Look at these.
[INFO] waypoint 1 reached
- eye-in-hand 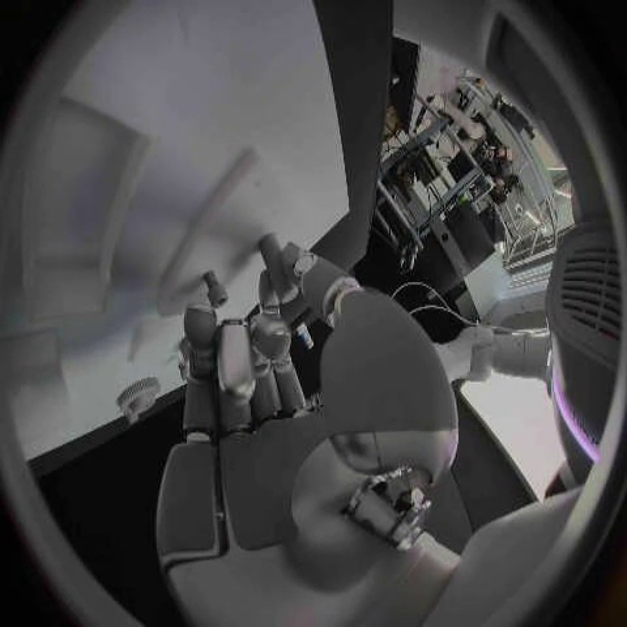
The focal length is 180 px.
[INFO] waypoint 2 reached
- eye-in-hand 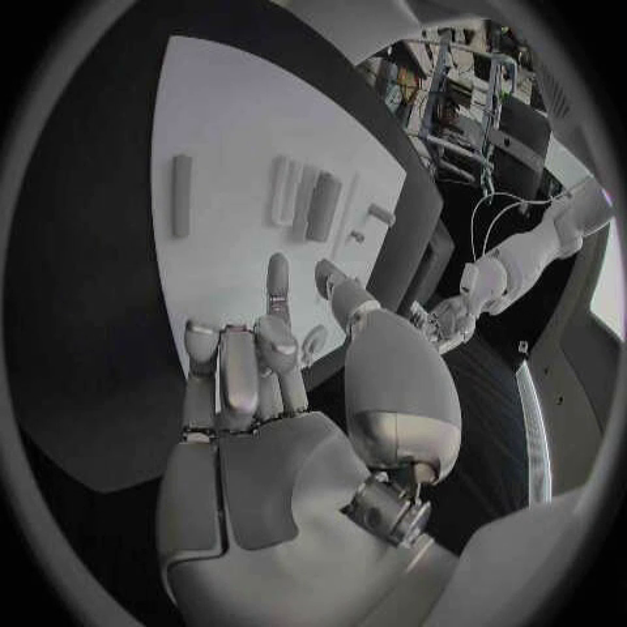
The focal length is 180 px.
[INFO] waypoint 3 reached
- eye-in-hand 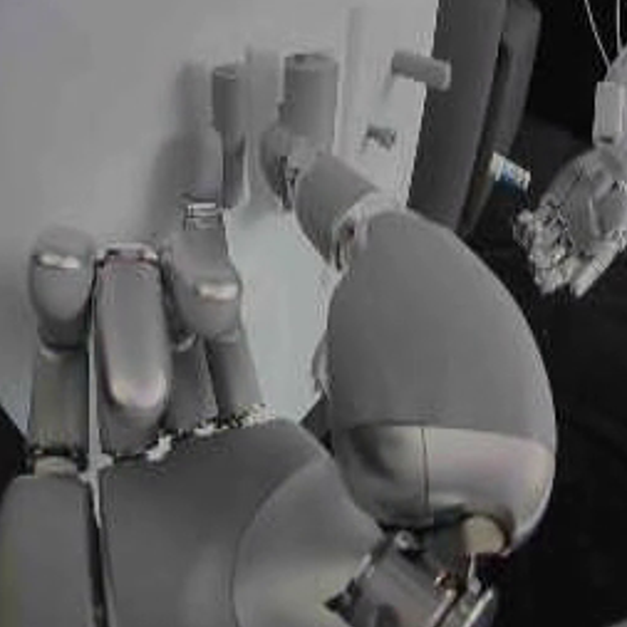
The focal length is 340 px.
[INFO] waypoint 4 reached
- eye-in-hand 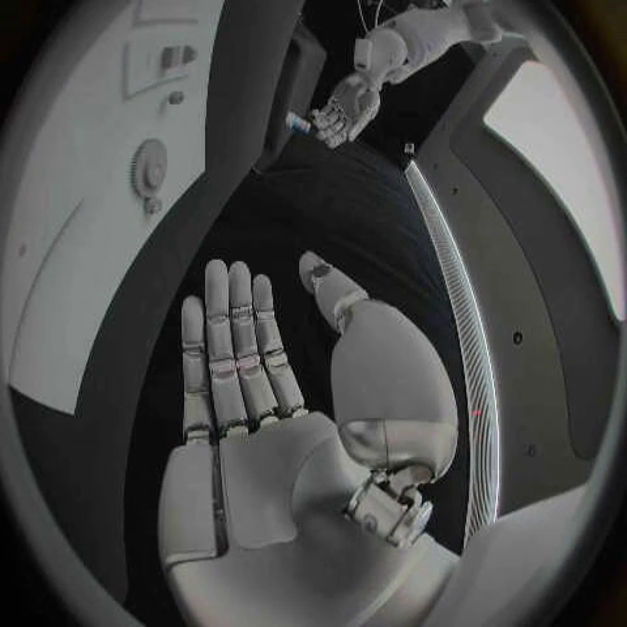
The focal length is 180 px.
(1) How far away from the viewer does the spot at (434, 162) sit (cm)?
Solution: 166.9 centimeters.
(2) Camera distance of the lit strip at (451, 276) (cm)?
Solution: 131.5 centimeters.
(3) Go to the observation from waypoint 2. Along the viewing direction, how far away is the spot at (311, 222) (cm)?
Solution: Maybe 18.3 centimeters.
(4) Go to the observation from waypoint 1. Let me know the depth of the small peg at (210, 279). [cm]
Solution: It's about 11.1 centimeters away.
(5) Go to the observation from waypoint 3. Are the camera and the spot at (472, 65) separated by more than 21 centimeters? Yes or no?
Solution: Yes.
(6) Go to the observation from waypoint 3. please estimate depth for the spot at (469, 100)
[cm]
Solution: Looks like 47.4 centimeters.
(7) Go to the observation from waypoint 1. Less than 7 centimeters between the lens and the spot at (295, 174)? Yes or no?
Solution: No.
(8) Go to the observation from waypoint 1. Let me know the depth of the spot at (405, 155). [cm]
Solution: Maybe 76.3 centimeters.
